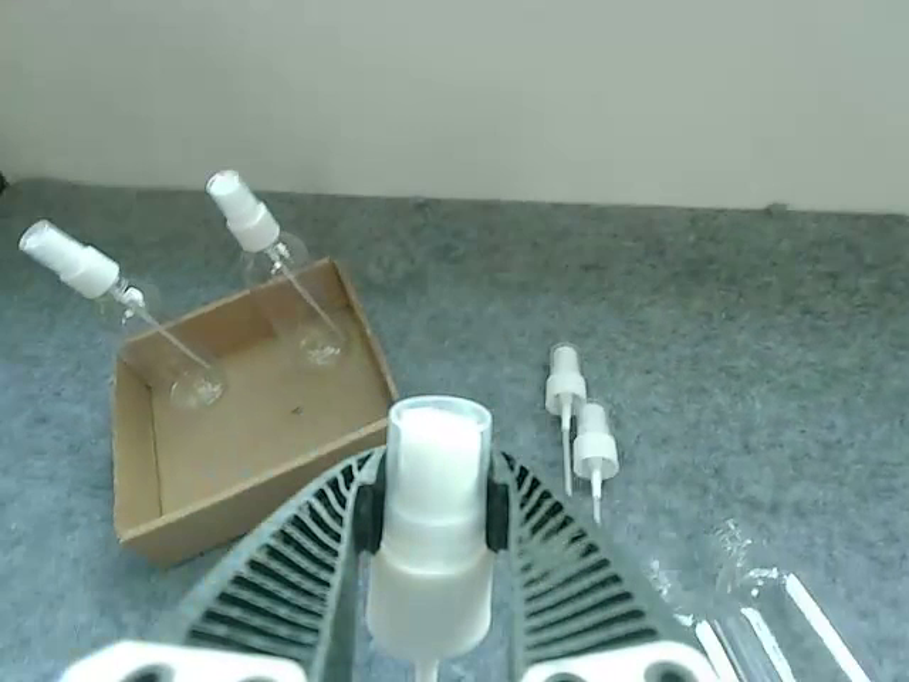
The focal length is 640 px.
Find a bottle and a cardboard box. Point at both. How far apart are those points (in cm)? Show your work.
Bottle: at (178, 368), depth ~ 40.7 cm
Cardboard box: at (200, 475), depth ~ 38.0 cm
Difference across the image ~ 6.7 cm
Depth difference = 40.7 - 38.0 = 2.7 cm
Straight-line distance = sqrt(difference across the image**2 + depth difference**2) = sqrt(6.7**2 + 2.7**2) = 7.2 cm
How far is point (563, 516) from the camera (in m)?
0.105
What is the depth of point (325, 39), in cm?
44.5
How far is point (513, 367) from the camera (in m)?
0.394
